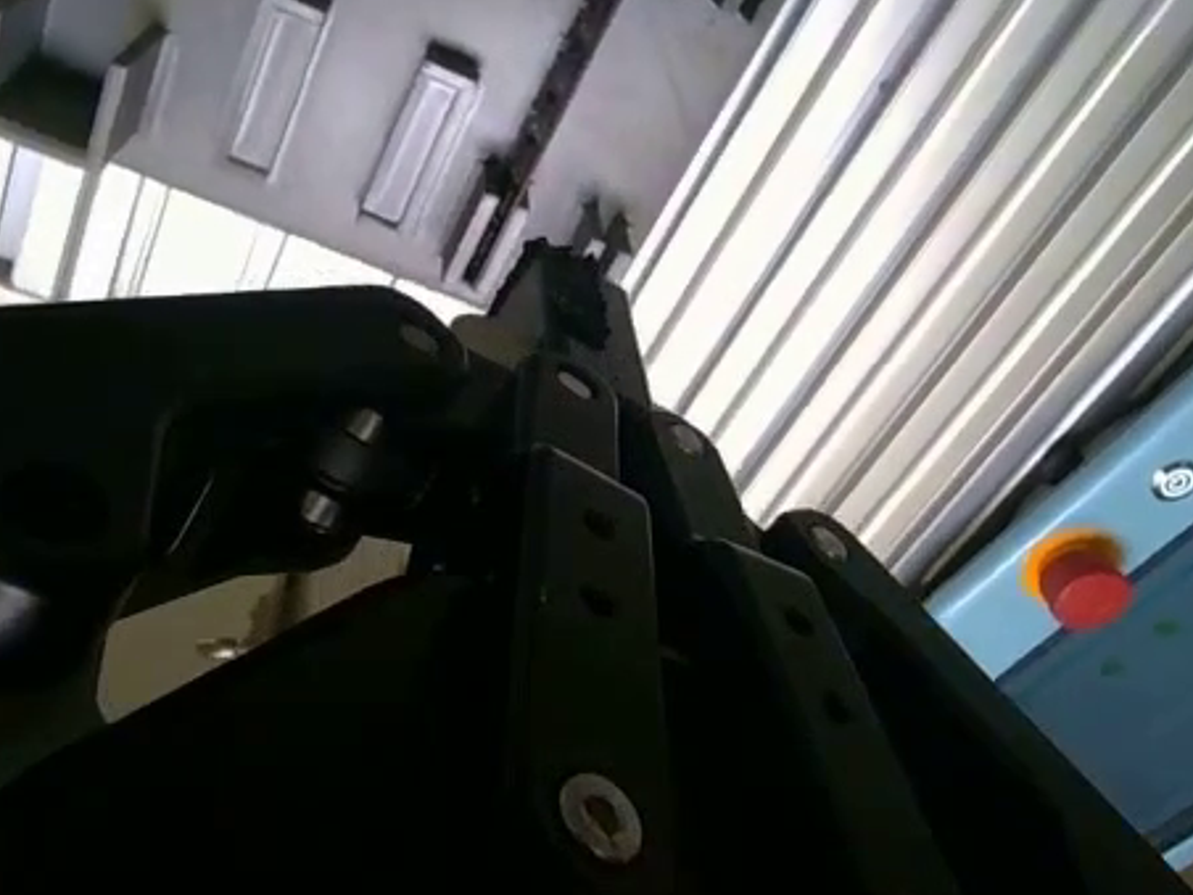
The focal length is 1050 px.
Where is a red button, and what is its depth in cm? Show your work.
Location: (1086, 590)
Endpoints: (1067, 550), (1103, 623)
Size in pixels = sqrt((1103 - 1067)**2 + (623 - 550)**2) = 81 px
Actual size ~ 2.9 cm
Depth = focal length * actual size / size in pixels = 1050 * 2.9 / 81 = 37.6 cm
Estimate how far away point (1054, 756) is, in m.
0.094
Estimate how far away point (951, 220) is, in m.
0.351
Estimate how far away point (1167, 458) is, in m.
0.367
